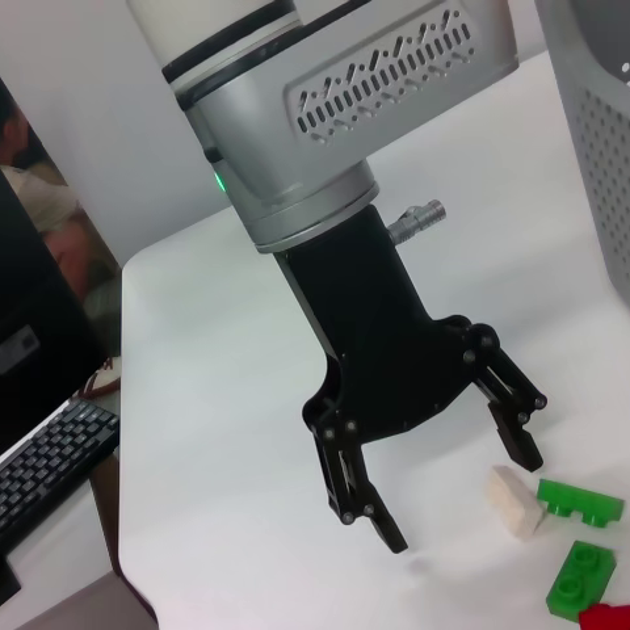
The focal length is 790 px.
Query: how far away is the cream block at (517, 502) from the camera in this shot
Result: That's 364 mm.
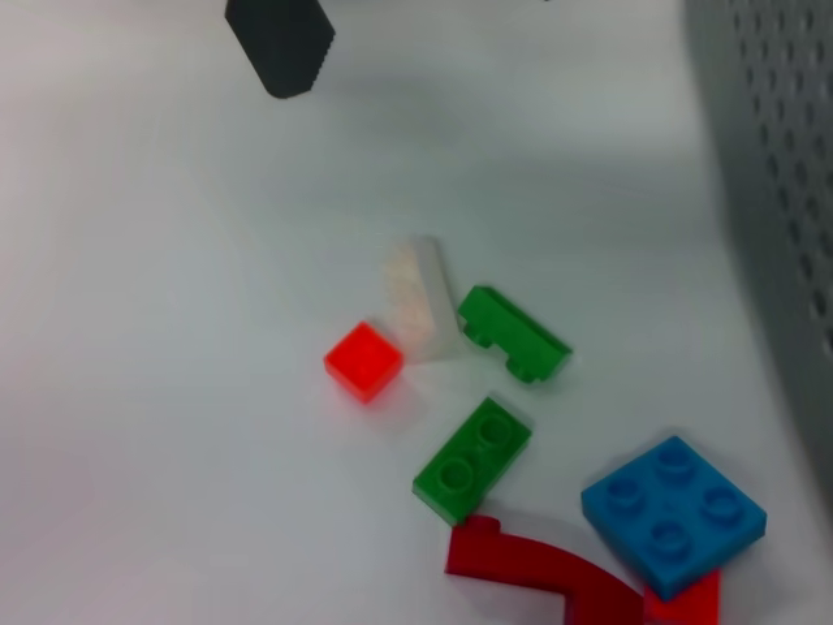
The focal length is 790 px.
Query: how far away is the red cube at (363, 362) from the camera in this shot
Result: That's 216 mm.
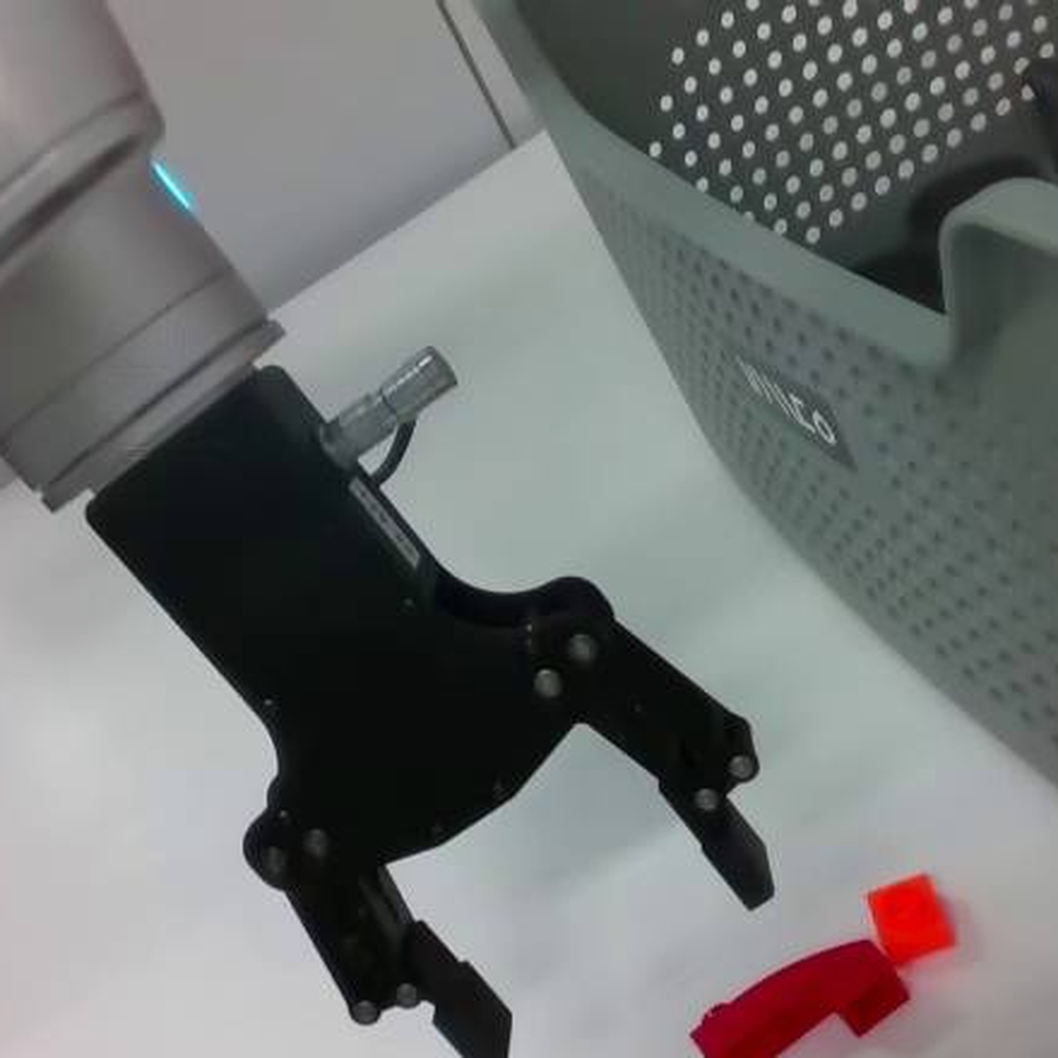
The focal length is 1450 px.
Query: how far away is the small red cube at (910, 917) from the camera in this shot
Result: That's 341 mm.
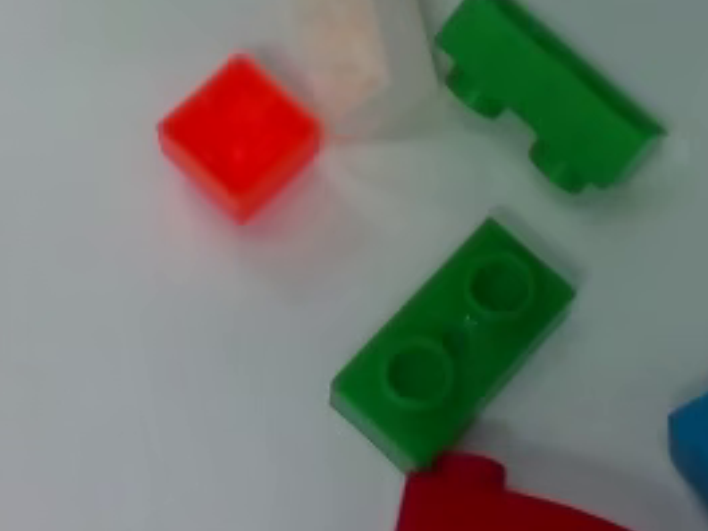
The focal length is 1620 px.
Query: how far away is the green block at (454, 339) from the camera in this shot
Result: That's 210 mm.
